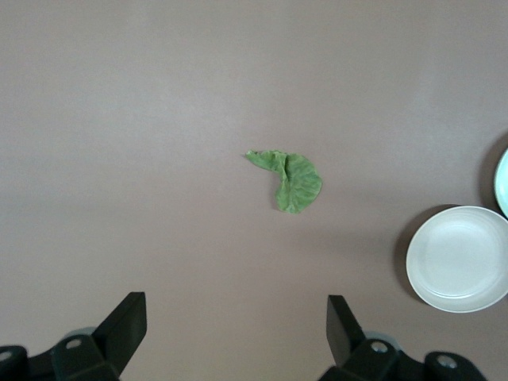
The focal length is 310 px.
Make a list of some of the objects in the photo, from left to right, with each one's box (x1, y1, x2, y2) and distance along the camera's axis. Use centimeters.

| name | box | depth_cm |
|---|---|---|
| green leaf | [246, 150, 322, 214] | 55.8 |
| white plate | [406, 206, 508, 313] | 55.8 |

